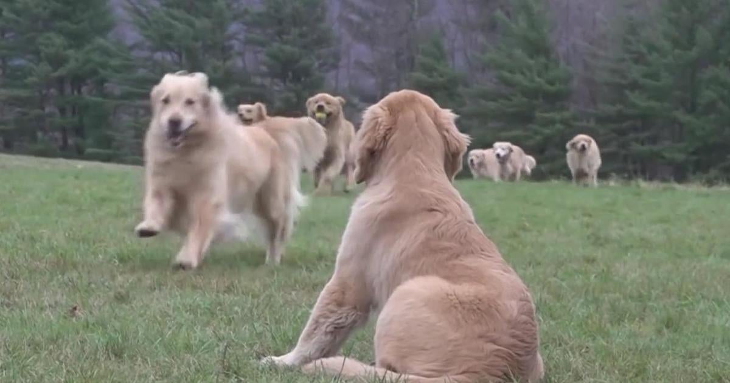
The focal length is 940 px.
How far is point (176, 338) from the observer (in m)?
4.09

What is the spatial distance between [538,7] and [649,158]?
22.5 ft

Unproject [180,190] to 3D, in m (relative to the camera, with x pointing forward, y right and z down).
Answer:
(6.76, -1.33, -0.01)

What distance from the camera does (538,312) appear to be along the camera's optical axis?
5117 mm

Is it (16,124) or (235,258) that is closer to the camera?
(235,258)

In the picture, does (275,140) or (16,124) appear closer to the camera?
(275,140)

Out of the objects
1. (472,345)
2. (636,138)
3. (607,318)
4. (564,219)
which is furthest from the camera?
(636,138)

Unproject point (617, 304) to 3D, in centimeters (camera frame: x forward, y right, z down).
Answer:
(534, 143, 64)

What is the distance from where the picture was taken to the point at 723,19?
32375 millimetres

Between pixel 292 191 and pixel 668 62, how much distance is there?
87.6 ft

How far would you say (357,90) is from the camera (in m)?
36.2

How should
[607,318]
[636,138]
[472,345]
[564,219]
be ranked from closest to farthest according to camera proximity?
[472,345]
[607,318]
[564,219]
[636,138]

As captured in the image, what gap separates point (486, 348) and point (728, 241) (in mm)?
6381

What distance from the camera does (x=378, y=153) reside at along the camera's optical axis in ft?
13.4

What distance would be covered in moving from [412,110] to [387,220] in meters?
0.54

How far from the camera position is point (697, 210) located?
12383 millimetres

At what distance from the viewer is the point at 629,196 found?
1495 cm

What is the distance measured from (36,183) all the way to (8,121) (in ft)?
75.0

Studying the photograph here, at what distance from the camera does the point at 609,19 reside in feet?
116

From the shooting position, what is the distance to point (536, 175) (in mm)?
33125

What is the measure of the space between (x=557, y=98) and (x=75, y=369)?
1245 inches

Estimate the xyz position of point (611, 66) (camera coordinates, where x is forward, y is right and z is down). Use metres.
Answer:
(33.78, 8.83, -4.49)

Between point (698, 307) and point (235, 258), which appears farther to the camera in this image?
point (235, 258)
